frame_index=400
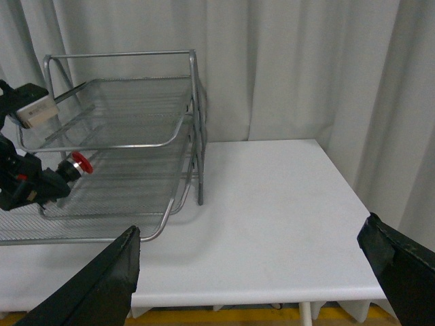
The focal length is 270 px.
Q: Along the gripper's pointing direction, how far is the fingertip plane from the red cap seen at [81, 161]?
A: 26.7 centimetres
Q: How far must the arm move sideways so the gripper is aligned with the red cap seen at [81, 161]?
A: 20.8 centimetres to the left
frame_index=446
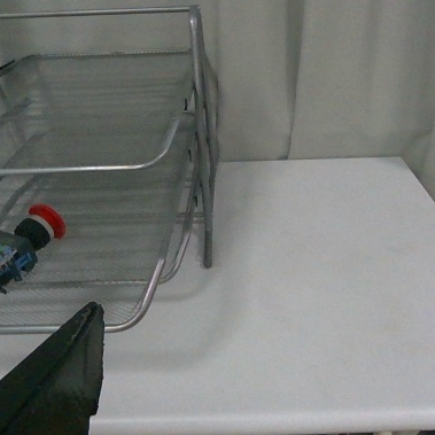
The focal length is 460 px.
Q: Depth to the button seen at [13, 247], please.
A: 37.0 centimetres
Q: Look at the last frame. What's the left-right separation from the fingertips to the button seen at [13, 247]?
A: 19.0 centimetres to the left
